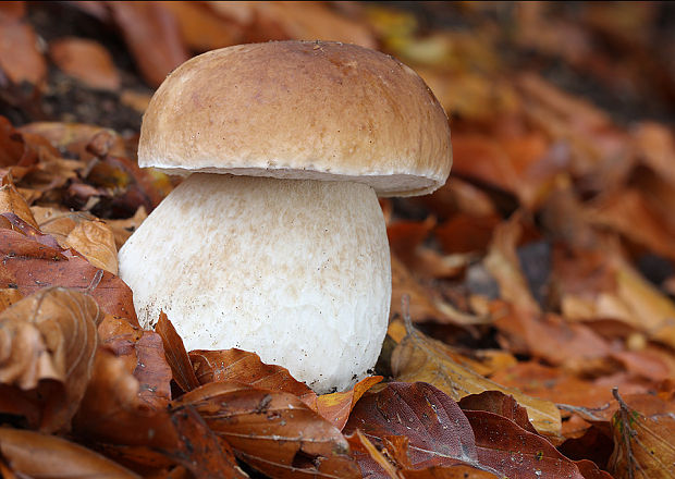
(1) Quick one: depth of the dry brown leaf at (462, 377)?
Solution: It's roughly 33.8 centimetres from the lens.
(2) how far away is the brown mushroom cap at (299, 118) from the mushroom at (283, 201)
Solution: 4.3 centimetres
(3) For this image, determine the depth of point (280, 269).
Solution: That's 29.9 centimetres.
(4) I'm wondering how far the dry brown leaf at (462, 377) is from the reddish brown leaf at (415, 424).
Solution: About 6.1 centimetres.
(5) Say the depth of the mushroom at (283, 201).
Solution: 30.8 centimetres.
(6) closer one? point (98, 174) / point (254, 113)
Solution: point (254, 113)
(7) What's the depth to the brown mushroom cap?
Solution: I'd estimate 27.3 centimetres.
(8) Camera-to-reddish brown leaf at (415, 424) range?
Solution: Roughly 28.2 centimetres from the viewpoint.
